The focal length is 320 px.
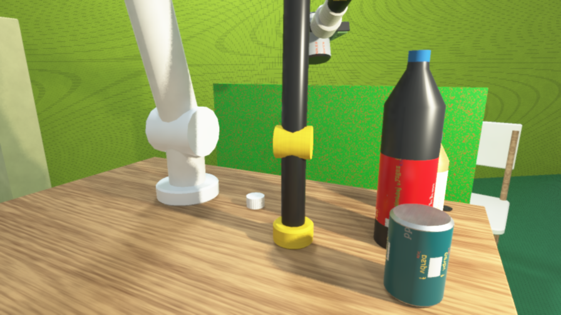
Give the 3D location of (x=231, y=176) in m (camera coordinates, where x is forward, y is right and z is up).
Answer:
(0.895, -0.136, -0.053)

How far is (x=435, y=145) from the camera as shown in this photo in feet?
1.55

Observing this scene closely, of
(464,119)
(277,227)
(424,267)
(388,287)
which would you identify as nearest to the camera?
(424,267)

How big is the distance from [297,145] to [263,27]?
250.4cm

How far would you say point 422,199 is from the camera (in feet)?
1.60

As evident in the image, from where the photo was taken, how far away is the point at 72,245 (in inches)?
21.38

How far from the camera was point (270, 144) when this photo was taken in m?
1.31

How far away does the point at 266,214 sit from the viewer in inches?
25.85

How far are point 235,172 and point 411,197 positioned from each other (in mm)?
554

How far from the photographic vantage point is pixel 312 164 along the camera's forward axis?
1245 millimetres

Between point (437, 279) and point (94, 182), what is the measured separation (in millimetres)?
830

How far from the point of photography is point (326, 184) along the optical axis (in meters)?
0.83

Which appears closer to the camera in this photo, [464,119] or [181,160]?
[181,160]

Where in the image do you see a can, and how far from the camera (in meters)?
(417, 254), 0.377 meters

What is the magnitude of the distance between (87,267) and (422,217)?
0.48 metres

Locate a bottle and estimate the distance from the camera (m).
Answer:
(409, 142), 0.469 m

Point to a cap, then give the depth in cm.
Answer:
[255,200], 67.7 cm

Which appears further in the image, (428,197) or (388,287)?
(428,197)

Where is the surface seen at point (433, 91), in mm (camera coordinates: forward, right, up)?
(461, 219, 94)

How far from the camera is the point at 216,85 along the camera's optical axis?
1356 millimetres
